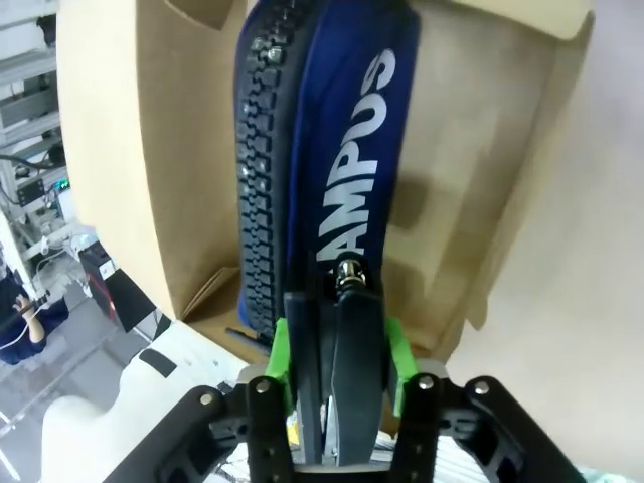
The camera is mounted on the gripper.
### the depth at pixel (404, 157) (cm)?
20.1cm.

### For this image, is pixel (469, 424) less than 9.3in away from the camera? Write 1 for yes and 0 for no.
1

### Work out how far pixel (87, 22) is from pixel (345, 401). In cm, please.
27.8cm.

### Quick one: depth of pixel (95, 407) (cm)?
36.6cm.

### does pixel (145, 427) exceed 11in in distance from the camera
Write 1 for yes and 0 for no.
1

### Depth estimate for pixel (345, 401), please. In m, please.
0.129m.

